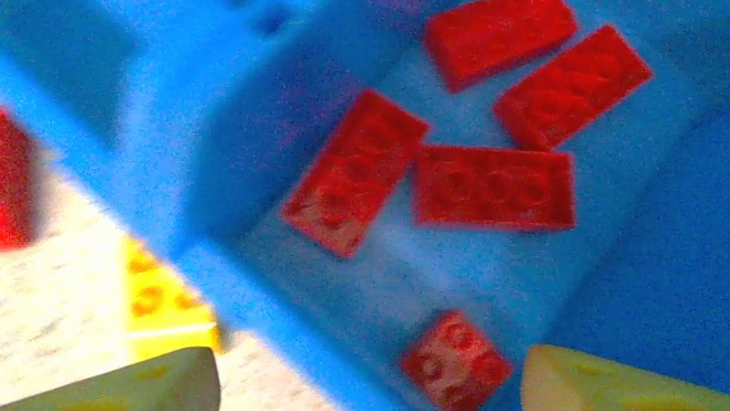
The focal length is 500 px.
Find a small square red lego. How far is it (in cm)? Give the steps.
Position in the image: (455, 365)
Edges: (424, 334), (487, 397)
Apparent size = sqrt((487 - 424)**2 + (397 - 334)**2) = 89 px
Actual size ~ 3.3 cm
Depth = focal length * actual size / apparent size = 500 * 3.3 / 89 = 18.5 cm
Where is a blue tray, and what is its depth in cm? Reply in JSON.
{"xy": [188, 58], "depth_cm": 11.4}
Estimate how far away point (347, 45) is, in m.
0.155
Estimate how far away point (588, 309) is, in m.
0.201
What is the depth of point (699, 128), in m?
0.229
